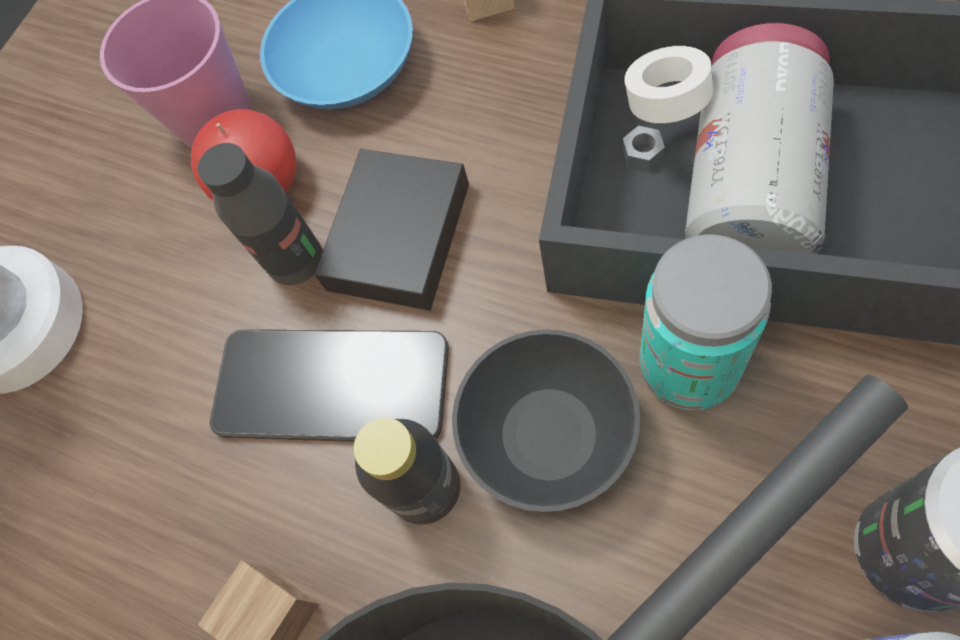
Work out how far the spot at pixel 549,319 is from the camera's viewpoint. It's about 545 mm away.
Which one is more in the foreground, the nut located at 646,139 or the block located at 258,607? The block is closer to the camera.
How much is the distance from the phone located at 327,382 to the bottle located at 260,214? Roughly 119 mm in a straight line.
